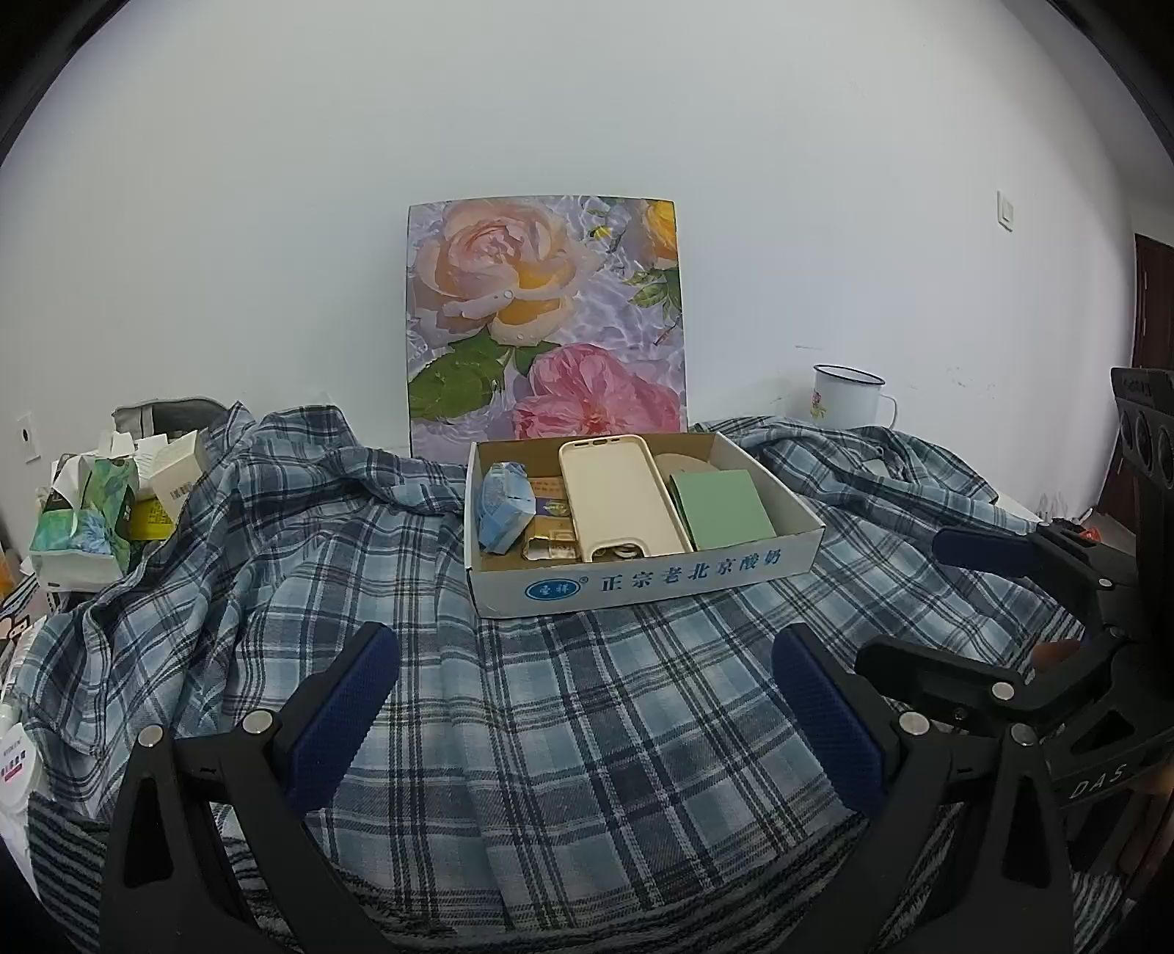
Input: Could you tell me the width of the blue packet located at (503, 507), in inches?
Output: 1.6
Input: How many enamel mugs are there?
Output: Just one
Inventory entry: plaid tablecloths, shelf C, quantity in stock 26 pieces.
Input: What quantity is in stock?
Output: 26 pieces
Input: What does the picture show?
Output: A shallow white box of small items, including a cream phone case, sits on a blue plaid cloth in front of a floral panel, with gripper fingers in the foreground.
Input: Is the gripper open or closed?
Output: The gripper in the foreground is open.
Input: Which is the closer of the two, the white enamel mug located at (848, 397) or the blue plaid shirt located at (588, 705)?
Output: blue plaid shirt
